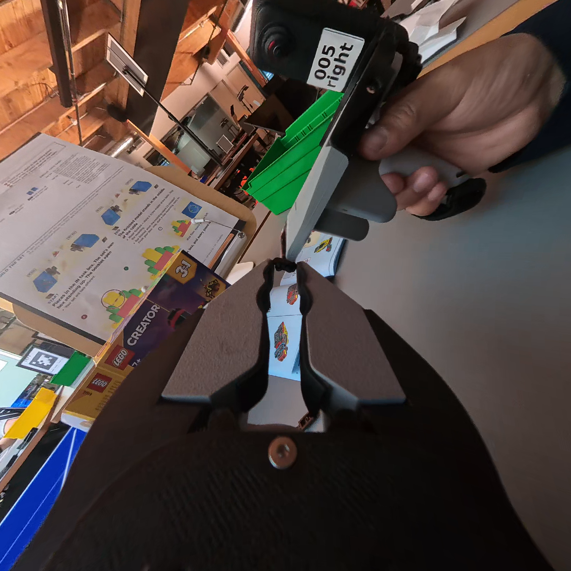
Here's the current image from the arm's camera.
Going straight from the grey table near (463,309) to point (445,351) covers 3.3 cm.
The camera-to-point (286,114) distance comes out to 87.0 cm.
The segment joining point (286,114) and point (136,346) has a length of 93.4 cm.
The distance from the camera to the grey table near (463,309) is 16.7 cm.
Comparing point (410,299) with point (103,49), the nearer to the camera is point (410,299).
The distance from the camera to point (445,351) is 16.0 cm.
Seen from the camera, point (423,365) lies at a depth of 7.3 cm.
